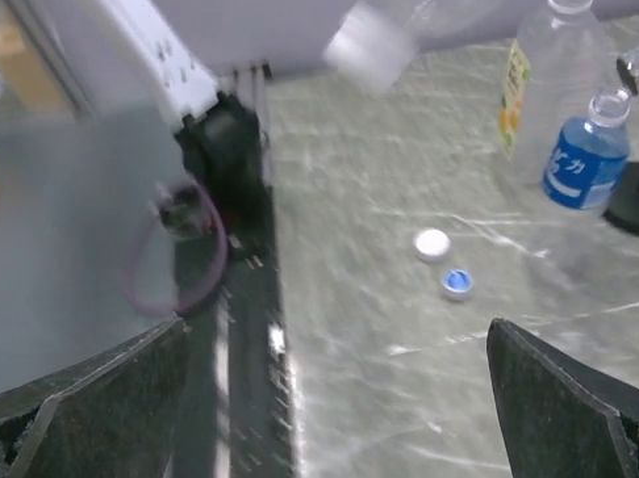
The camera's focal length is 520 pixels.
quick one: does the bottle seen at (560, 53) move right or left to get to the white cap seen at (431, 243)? left
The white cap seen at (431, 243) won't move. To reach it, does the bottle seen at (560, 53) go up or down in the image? down
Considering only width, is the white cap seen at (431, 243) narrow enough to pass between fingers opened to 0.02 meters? Nope.
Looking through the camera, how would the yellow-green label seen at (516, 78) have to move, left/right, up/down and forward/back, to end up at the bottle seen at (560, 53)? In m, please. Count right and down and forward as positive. (+0.027, -0.004, -0.057)
